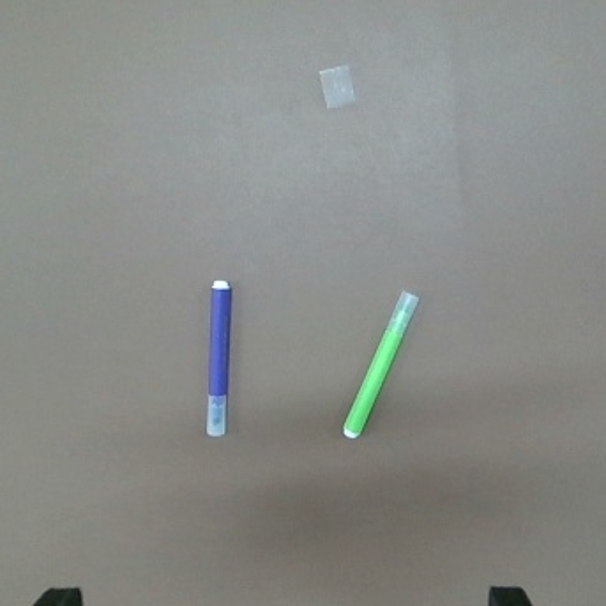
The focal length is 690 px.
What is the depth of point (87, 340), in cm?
58.7
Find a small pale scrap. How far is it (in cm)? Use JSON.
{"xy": [338, 90], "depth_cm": 54.8}
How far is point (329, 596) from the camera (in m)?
0.61
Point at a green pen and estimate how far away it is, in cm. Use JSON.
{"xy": [393, 336], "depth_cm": 56.7}
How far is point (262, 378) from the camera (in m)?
0.59
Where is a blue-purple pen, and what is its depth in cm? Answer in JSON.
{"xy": [221, 292], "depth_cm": 56.8}
